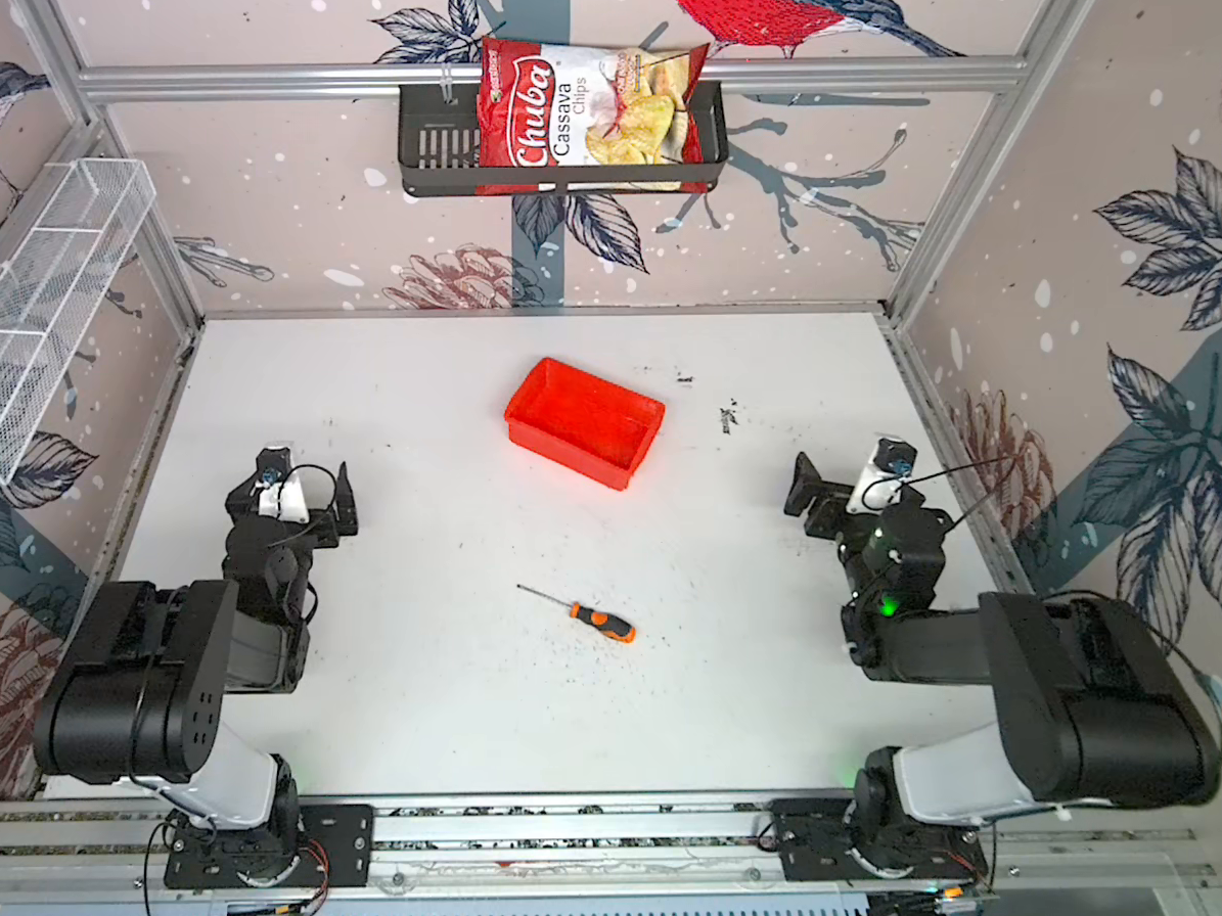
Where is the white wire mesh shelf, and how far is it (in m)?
(45, 291), 0.827 m
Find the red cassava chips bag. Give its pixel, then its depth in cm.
(543, 102), 89.0 cm
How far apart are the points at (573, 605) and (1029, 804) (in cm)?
47.7
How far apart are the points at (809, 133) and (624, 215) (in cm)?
28.1
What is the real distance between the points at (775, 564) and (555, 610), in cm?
29.4
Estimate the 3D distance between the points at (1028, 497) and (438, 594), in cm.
77.9
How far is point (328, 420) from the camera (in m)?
1.098
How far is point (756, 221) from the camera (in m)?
1.162
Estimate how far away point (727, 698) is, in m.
0.843
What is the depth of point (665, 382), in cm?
113.7
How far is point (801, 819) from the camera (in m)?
0.757
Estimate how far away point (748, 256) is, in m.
1.207
